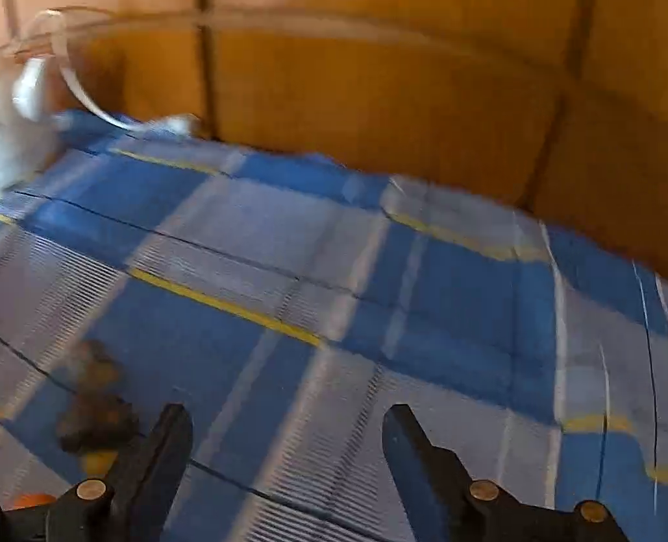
The estimated distance from the surface at column 221, row 402 to the surface at column 121, row 509 is seventeen centimetres.
The surface at column 121, row 509 appears at a camera distance of six centimetres.
Straight-line distance, the surface at column 12, row 284 to the surface at column 336, row 190: thirty-two centimetres.
The surface at column 234, row 465 has a depth from the camera of twenty centimetres.
Out of the surface at column 459, row 23 and the surface at column 12, row 284, closest to the camera is the surface at column 12, row 284.
